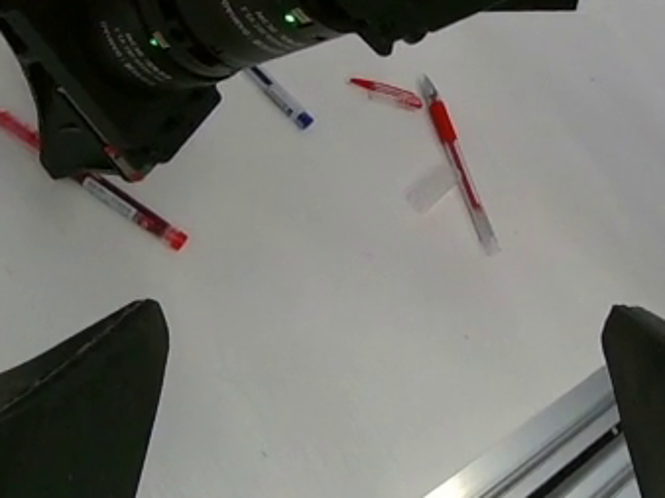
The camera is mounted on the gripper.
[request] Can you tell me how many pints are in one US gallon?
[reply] There are 8 pints in one US gallon.
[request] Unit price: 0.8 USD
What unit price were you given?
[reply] 0.8 USD
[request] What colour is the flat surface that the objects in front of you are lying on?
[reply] White
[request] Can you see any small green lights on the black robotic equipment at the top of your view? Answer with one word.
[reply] Yes
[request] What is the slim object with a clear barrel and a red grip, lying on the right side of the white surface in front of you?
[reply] It is a pen.
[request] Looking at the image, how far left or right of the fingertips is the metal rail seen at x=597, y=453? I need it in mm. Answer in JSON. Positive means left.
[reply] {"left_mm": -119}
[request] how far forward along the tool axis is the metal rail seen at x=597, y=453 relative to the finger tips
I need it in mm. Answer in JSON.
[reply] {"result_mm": 112}
